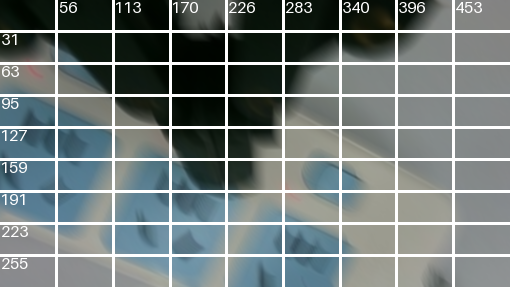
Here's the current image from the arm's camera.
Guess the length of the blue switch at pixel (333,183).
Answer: 18 mm.
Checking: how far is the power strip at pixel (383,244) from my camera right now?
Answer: 124 mm.
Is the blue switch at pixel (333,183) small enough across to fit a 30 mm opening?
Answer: Yep.
